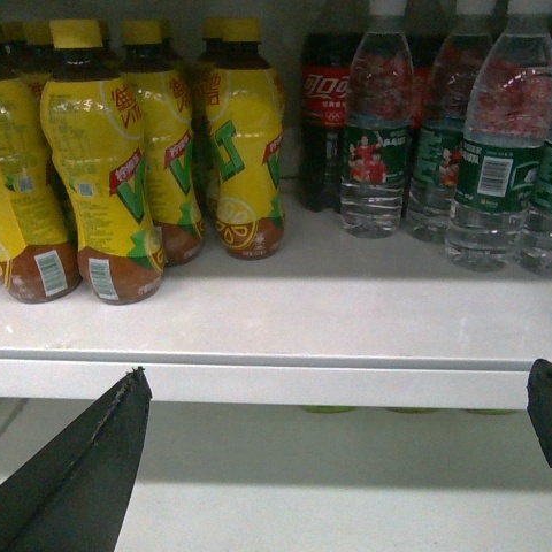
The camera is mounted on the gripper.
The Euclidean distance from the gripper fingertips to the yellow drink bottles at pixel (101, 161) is 0.28m.
